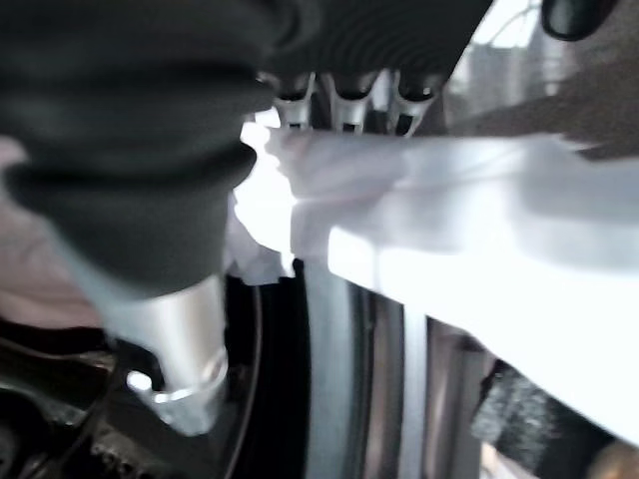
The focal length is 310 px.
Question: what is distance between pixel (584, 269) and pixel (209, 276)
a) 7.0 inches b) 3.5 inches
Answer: b

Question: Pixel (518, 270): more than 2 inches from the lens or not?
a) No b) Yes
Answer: b

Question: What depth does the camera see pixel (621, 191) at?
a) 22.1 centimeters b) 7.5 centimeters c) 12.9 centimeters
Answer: b

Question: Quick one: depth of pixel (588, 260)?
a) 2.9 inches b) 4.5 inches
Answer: a

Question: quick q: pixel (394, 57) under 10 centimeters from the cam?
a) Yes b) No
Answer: a

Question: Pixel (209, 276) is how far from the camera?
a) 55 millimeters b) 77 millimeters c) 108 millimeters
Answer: b

